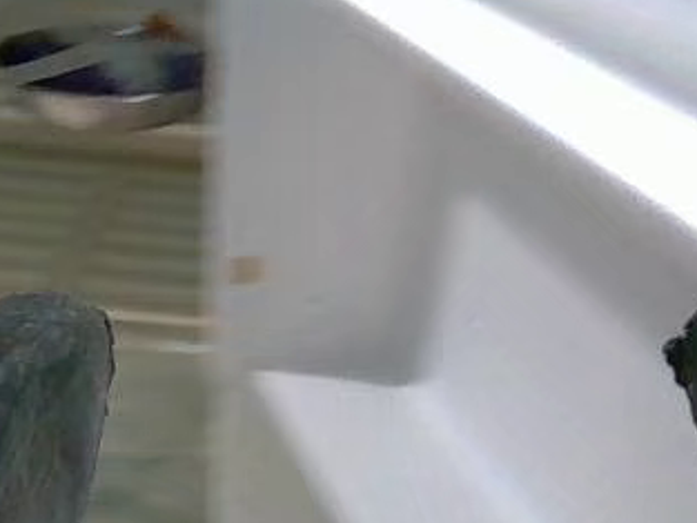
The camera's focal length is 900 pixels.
Okay, how far behind the spot at pixel <355, 488> does the spot at pixel <286, 361> sit? Use meters. A rough figure will do. Just the number.
0.06
Okay, how far behind the spot at pixel <268, 107> does the spot at pixel <10, 210> sit? Use meters. A rough figure will do. Just the number.
0.41
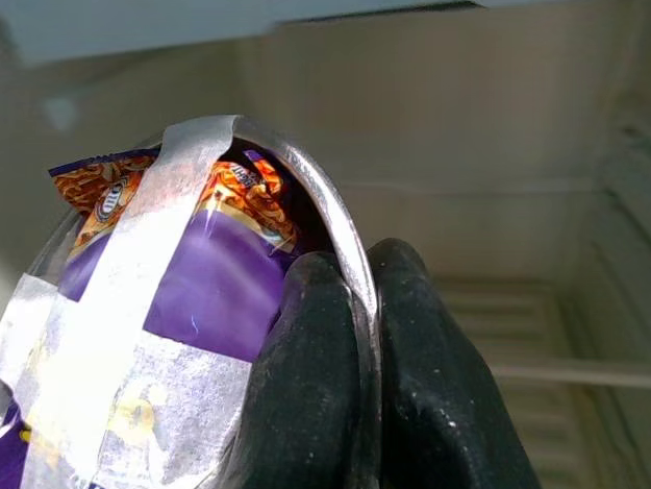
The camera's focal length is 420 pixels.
Okay, how far behind the spot at pixel <292, 160> does the spot at pixel <647, 448> sit? Use meters. A rough figure will do. Just the number.
0.23
